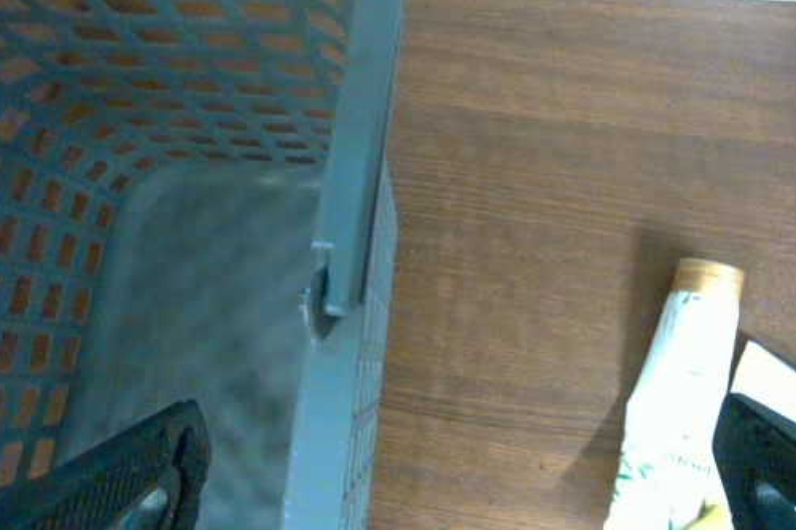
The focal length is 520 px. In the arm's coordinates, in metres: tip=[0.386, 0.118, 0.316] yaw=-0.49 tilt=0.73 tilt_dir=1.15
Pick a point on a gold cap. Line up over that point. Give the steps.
Gold cap: at (709, 277)
Spot straight below the gripper: (484, 397)
Offset right in the picture ≈ 0.169 m
Offset up in the picture ≈ 0.089 m
Picture right, in the arm's axes = (cos(yaw), sin(yaw)) = (cos(-0.49), sin(-0.49)) = (0.882, -0.471)
Picture up, in the arm's axes = (-sin(yaw), cos(yaw)) = (0.471, 0.882)
Move = offset right × picture right + offset up × picture up = 0.169 × (0.882, -0.471) + 0.089 × (0.471, 0.882) = (0.191, -0.001) m
New position = tip + move = (0.386, 0.118) + (0.191, -0.001) = (0.577, 0.117) m
Distance to move = √(0.191² + (-0.001)²) = 0.191 m
Lined up before moving (within 0.02 m)? 0.191 ≥ 0.02, so no
